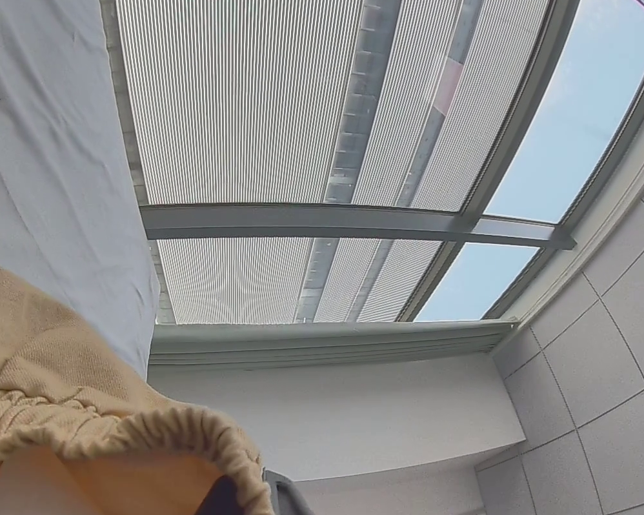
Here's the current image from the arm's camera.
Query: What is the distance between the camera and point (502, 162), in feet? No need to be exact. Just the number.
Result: 5
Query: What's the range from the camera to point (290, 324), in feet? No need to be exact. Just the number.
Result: 7
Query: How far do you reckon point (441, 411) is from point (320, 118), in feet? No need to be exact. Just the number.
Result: 7
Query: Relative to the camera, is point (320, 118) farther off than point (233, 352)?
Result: No.
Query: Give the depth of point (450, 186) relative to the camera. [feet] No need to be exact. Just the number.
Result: 6
